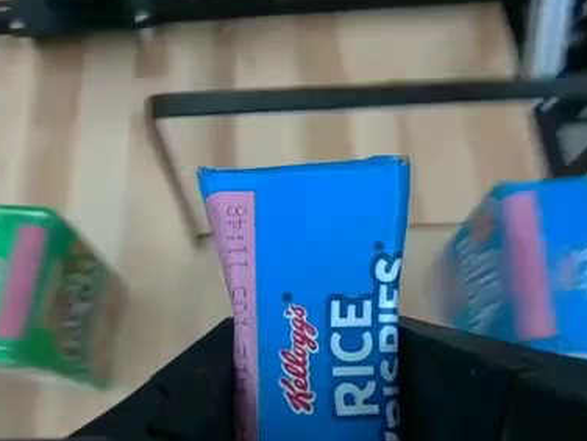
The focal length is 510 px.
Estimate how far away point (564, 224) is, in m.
0.183
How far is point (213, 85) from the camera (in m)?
0.430
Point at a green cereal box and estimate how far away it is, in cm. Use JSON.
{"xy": [32, 318], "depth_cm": 23.5}
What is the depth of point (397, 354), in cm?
8.8
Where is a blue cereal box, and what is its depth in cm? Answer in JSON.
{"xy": [531, 293], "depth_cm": 17.8}
